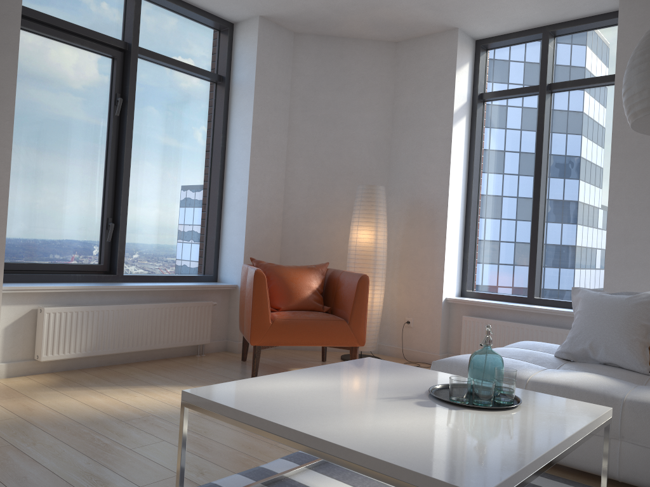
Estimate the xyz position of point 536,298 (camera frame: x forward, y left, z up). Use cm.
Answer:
(477, -179, -47)

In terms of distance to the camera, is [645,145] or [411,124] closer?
[645,145]

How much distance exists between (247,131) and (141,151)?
36.6 inches

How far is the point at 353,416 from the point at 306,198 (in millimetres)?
3737

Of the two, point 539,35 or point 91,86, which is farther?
point 539,35

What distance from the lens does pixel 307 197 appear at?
5.33m

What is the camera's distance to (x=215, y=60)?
5.22 m

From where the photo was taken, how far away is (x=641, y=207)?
3.99 metres

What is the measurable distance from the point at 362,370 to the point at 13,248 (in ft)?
9.33

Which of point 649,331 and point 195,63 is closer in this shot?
point 649,331

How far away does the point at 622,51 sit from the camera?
4119 millimetres

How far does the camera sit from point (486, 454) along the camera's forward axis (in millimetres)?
1471

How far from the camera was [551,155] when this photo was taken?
192 inches

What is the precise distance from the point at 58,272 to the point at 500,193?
377 cm

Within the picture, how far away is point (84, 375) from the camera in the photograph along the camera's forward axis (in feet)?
12.6

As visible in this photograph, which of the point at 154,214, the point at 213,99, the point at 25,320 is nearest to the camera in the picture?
the point at 25,320

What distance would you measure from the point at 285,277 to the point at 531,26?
3.03 m

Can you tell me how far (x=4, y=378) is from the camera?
3.63 meters

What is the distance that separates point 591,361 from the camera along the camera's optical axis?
306 centimetres

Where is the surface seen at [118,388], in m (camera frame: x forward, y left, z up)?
(3.56, 1.31, -0.92)

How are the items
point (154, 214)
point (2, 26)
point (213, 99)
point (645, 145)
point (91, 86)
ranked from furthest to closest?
point (213, 99), point (154, 214), point (91, 86), point (645, 145), point (2, 26)

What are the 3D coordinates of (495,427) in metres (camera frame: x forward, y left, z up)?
(1.71, -0.52, -0.56)

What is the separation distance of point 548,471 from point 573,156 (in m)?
3.01
